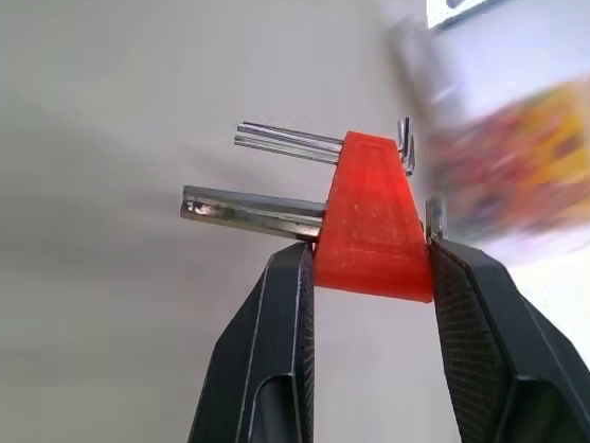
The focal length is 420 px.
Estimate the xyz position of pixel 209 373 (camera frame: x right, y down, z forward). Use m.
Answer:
(-0.013, 0.023, 0.061)

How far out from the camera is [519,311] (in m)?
0.06

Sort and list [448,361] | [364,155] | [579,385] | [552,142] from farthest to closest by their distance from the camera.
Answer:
[552,142]
[364,155]
[448,361]
[579,385]

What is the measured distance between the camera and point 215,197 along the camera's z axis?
0.10m

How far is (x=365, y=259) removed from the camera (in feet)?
0.30

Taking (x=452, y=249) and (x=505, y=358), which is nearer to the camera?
(x=505, y=358)

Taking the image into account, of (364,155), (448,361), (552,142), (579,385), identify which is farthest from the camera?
(552,142)

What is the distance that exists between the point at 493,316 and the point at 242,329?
0.128ft

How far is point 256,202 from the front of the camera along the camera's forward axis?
0.335ft

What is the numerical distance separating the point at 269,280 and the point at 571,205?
0.42 m

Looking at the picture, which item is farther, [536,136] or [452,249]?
[536,136]

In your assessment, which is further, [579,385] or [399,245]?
[399,245]

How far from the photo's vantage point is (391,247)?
0.09 metres

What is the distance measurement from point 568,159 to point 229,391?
1.376 ft

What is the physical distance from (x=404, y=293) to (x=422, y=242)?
0.01 metres

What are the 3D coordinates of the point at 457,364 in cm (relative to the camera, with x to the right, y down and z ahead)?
(2.9, 2.6, 7.3)

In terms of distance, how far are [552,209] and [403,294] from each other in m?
0.38

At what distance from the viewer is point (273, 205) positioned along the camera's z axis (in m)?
0.10

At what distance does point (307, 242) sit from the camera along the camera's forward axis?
0.10 meters

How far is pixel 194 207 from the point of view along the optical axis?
0.330 feet

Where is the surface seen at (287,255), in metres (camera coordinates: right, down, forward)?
(-0.001, 0.007, 0.084)

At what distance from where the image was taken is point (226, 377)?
0.06m

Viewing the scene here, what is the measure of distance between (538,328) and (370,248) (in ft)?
0.13
